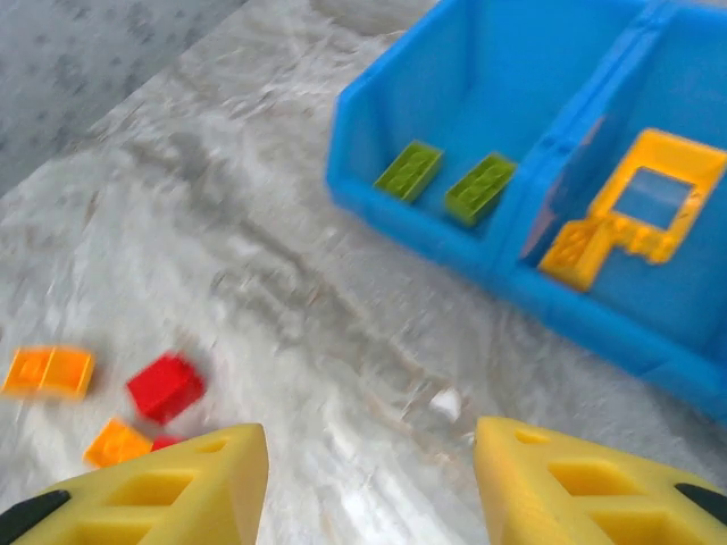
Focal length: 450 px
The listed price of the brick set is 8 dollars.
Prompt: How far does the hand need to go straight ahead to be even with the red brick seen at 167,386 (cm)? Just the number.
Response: 18.0

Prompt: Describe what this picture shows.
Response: A pair of yellow gripper fingers is over a marbled surface with orange and red toy bricks on the left and a blue divided bin holding green bricks and yellow-orange pieces on the right.

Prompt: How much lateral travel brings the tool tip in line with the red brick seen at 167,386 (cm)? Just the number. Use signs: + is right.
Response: -14.1

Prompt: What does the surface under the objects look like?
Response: It is a grey and white surface with a marbled, stone-like pattern.

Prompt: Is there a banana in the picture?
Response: No, there is no banana in the picture.

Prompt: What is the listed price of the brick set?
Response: The listed price is 8 dollars.

